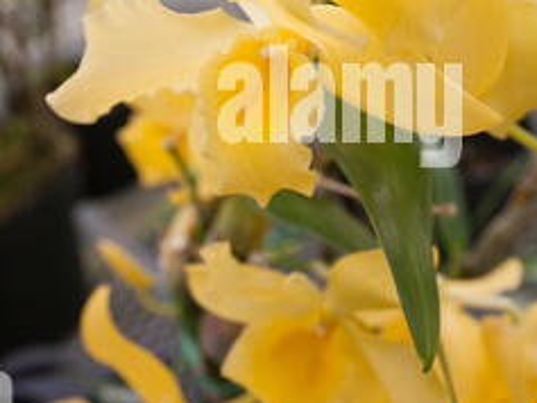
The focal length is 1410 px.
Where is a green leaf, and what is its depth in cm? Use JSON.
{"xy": [397, 220], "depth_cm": 32.4}
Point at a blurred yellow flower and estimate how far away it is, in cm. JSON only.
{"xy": [205, 48], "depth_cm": 33.4}
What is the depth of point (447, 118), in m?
0.309
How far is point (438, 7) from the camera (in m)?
0.303
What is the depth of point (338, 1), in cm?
30.4
